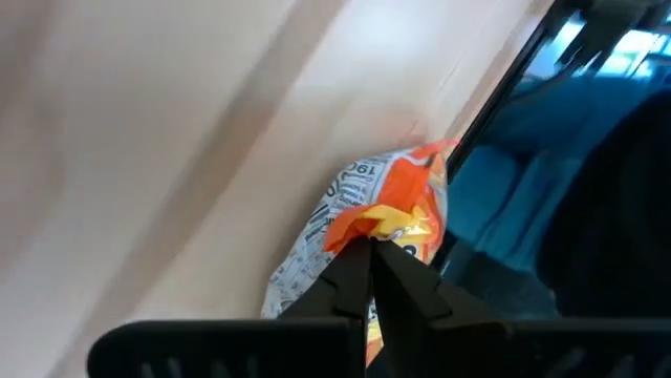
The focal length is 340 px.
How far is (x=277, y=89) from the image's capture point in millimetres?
108

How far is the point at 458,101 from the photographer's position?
7.49 inches

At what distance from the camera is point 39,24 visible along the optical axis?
64 millimetres

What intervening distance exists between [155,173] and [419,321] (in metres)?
0.079

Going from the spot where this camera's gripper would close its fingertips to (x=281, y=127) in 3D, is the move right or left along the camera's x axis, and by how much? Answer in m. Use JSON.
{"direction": "left", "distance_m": 0.030}

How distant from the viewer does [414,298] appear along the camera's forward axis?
0.215 ft

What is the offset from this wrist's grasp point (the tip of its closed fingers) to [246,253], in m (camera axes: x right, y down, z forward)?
(-0.047, 0.005, 0.026)

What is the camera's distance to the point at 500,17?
17.8 cm

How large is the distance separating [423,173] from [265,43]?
0.219 ft

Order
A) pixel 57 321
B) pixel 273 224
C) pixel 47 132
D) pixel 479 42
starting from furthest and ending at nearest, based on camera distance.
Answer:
pixel 479 42 → pixel 273 224 → pixel 57 321 → pixel 47 132

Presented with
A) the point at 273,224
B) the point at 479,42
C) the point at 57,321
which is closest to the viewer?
the point at 57,321

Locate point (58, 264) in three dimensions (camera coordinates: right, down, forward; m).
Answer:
(-0.074, 0.019, 0.089)

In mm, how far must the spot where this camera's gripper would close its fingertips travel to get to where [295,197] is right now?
44

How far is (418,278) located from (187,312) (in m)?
0.098

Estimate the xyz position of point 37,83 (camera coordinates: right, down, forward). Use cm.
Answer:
(-6.1, -2.2, 6.8)

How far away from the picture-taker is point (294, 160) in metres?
0.128

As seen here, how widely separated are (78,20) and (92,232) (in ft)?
0.173

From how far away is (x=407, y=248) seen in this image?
0.113m

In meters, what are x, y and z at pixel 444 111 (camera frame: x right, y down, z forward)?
(0.058, -0.044, 0.185)

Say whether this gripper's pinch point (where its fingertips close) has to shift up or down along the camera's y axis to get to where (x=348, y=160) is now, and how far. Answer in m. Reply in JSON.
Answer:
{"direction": "up", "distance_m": 0.033}

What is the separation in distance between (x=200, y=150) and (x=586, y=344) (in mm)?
97

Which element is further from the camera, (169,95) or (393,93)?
(393,93)

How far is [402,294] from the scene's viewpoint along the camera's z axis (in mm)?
71

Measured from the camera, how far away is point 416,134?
7.05 inches

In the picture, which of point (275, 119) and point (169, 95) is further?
point (275, 119)

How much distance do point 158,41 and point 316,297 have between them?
0.225ft
